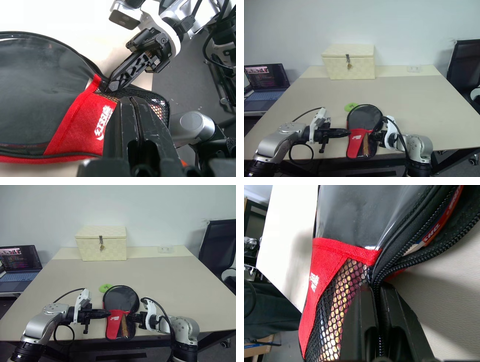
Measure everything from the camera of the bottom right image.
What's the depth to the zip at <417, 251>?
8.1 centimetres, roughly.
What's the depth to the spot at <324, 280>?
11.6 centimetres, roughly.
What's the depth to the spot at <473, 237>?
8.2 centimetres, roughly.
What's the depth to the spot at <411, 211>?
7.2 centimetres, roughly.
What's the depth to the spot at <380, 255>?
8.2 centimetres, roughly.
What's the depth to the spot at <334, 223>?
11.9 centimetres, roughly.
